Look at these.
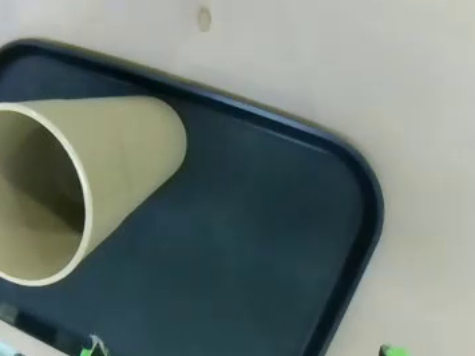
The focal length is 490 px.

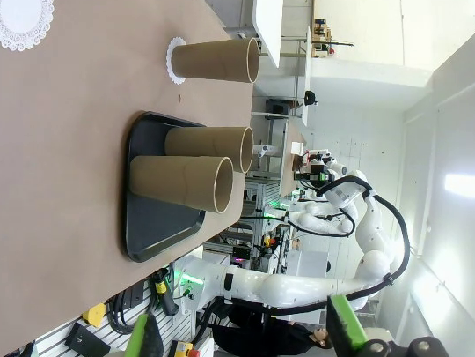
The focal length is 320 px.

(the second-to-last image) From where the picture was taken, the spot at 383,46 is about 29.9 cm away.
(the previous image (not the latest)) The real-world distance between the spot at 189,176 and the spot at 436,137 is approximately 17.4 cm.
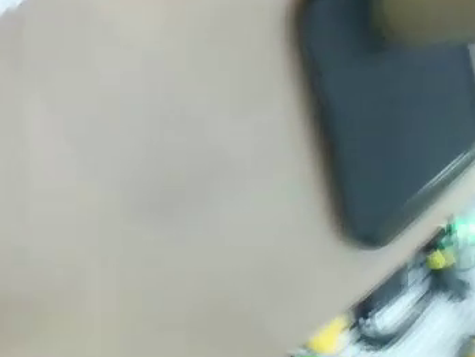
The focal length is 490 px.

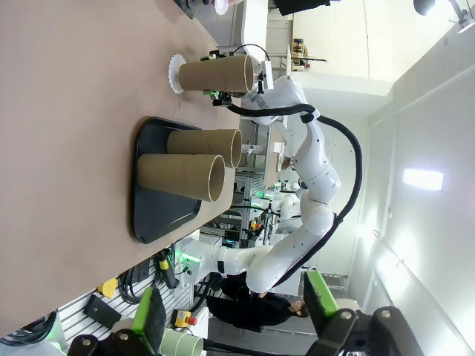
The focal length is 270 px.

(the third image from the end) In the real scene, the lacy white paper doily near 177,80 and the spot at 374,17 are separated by 421.7 cm, point to point.
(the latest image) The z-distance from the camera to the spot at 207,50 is 78.5 cm.
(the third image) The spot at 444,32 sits 44.3 cm from the camera.
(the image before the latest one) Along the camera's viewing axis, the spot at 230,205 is 38.3 cm out.
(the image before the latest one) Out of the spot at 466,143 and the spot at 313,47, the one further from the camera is the spot at 466,143.
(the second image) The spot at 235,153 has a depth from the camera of 55.2 cm.
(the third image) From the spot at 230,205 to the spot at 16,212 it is 16.7 cm.
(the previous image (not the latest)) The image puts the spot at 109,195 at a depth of 31.3 cm.
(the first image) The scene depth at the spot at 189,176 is 34.7 cm.
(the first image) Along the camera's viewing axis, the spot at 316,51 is 31.0 cm out.
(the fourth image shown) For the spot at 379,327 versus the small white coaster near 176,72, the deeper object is the small white coaster near 176,72.
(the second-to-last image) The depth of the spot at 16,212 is 27.1 cm.
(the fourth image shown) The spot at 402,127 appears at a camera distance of 323.2 cm.
